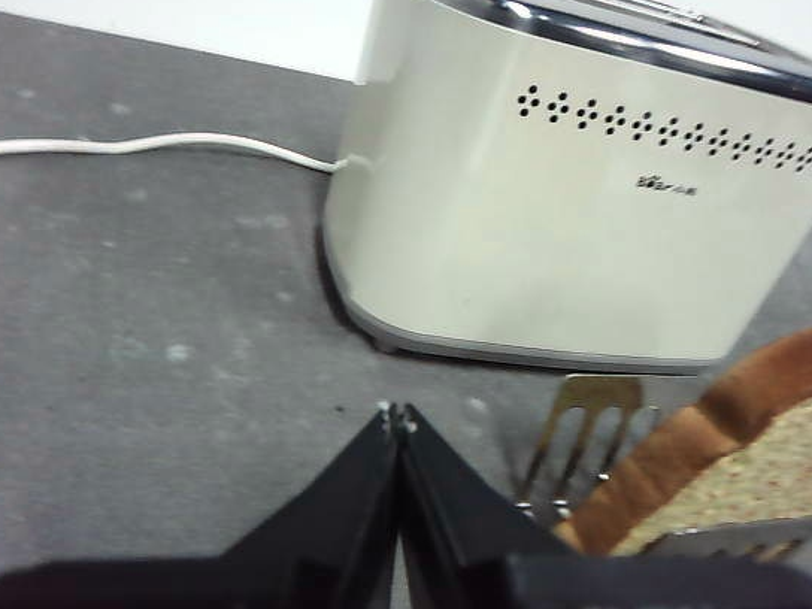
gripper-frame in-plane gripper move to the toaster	0.08 m to the right and 0.02 m up
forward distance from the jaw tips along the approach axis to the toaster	0.19 m
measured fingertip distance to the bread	0.11 m
